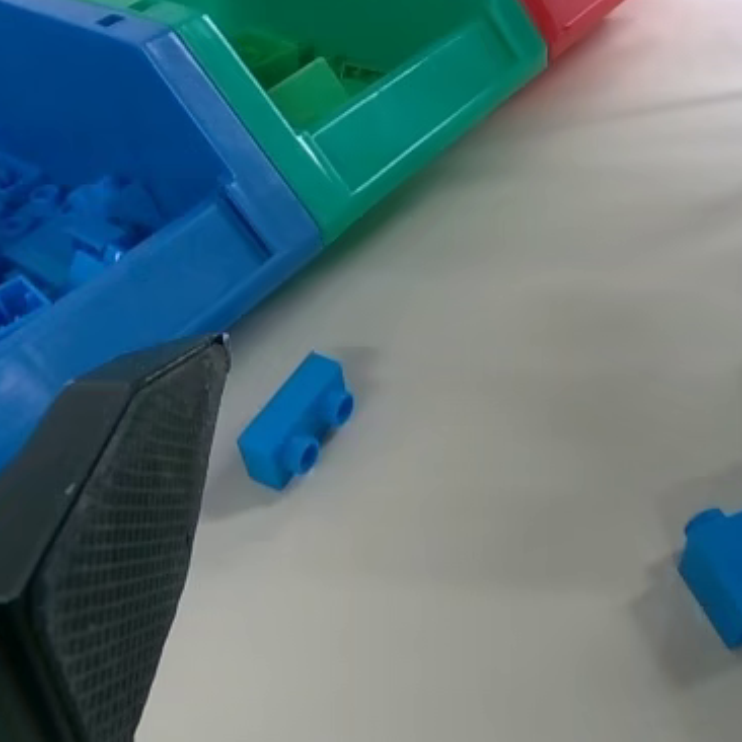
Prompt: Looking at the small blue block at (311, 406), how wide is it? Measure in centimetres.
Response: roughly 1.6 cm

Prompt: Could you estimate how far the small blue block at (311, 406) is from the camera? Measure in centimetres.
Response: roughly 19.1 cm

